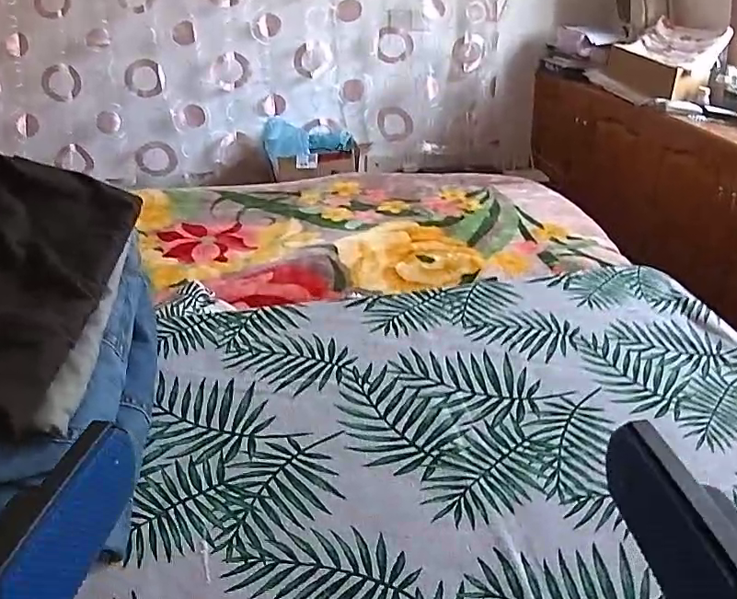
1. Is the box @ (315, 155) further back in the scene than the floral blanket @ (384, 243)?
Yep.
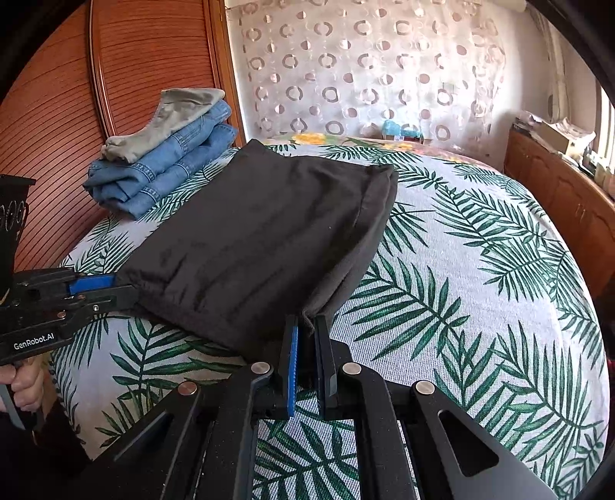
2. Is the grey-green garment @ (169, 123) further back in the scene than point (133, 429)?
Yep.
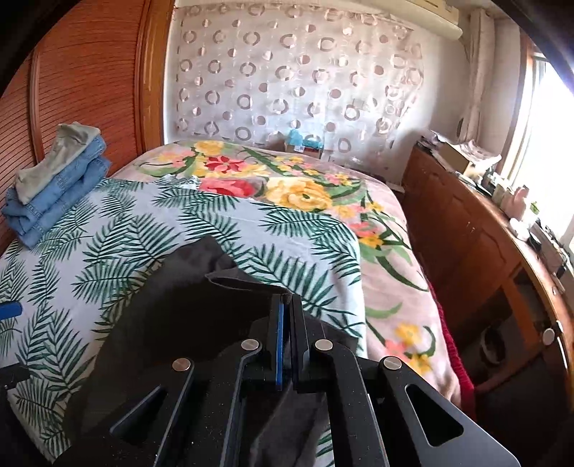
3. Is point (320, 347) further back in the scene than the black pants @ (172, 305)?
Nope.
